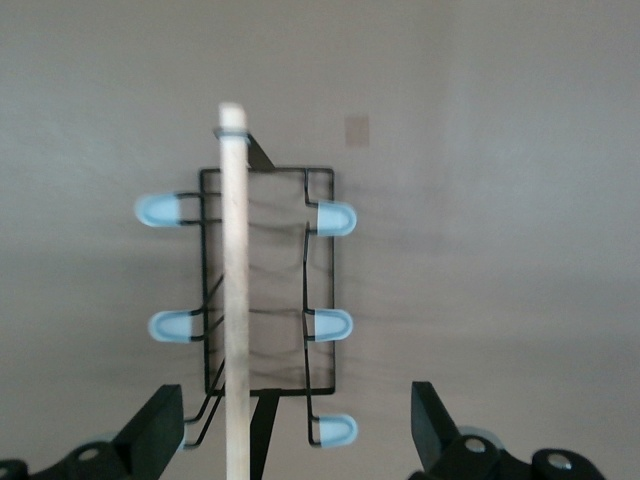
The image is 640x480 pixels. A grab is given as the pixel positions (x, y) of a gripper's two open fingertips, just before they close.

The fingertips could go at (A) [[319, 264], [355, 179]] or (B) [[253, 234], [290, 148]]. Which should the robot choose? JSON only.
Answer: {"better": "A", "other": "misses"}

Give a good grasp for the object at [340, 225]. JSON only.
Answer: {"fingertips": [[334, 190], [334, 248]]}

